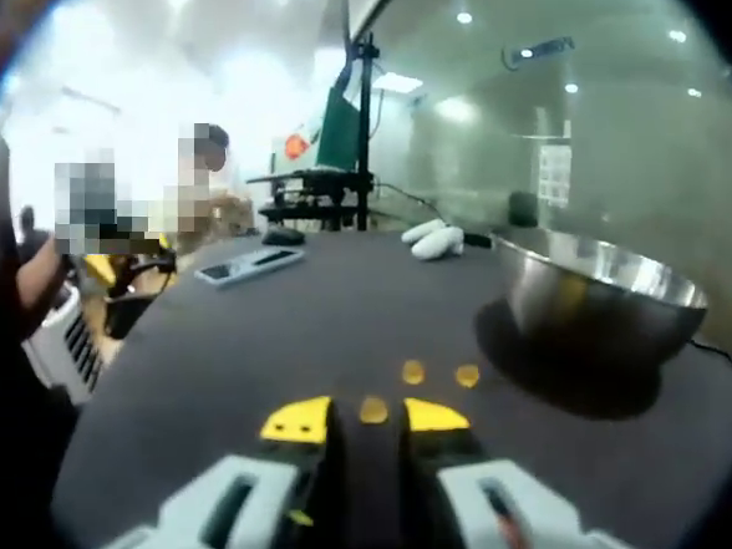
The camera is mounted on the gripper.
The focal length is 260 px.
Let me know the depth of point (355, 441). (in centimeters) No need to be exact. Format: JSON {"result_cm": 11}
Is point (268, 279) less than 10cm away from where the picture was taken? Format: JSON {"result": false}
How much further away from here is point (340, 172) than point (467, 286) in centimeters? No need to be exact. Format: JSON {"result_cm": 46}
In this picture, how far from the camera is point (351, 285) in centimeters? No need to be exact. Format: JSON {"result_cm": 32}
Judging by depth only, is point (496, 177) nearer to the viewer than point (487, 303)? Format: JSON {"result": false}
